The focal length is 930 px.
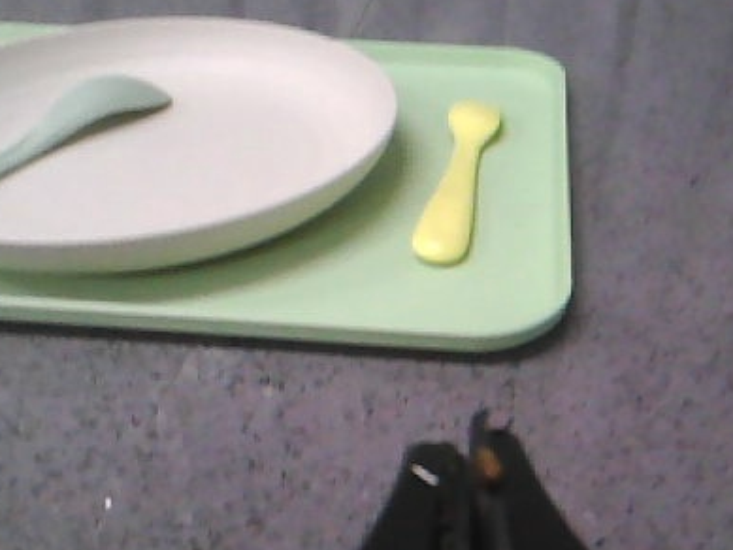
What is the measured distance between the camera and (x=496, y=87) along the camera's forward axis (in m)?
0.489

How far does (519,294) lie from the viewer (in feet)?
1.092

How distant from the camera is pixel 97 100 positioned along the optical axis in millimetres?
445

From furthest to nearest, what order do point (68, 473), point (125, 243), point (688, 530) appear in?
point (125, 243) > point (68, 473) > point (688, 530)

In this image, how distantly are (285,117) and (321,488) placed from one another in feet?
0.777

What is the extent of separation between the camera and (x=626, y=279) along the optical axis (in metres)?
0.342

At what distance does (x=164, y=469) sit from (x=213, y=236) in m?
0.088

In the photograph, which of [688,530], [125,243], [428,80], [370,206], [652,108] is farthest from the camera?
[428,80]

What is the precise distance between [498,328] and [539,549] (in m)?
0.216

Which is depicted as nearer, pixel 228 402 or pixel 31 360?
pixel 228 402

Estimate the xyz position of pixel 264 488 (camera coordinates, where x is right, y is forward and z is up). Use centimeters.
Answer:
(-2.8, 26.5, -6.0)

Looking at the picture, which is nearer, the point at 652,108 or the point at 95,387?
the point at 95,387

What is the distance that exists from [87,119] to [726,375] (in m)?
0.299

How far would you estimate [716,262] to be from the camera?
13.75 inches

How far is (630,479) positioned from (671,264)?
116 mm

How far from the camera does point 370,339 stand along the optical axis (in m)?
0.305

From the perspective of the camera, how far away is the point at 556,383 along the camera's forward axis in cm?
29.6

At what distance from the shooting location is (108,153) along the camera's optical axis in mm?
427

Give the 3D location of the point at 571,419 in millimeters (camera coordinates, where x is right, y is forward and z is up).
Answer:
(63, 282, -44)

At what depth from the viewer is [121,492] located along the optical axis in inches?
10.51

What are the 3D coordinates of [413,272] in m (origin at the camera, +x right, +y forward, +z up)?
(0.018, 0.348, 0.001)

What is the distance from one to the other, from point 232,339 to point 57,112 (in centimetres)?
17.9

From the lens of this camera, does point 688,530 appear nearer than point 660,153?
Yes
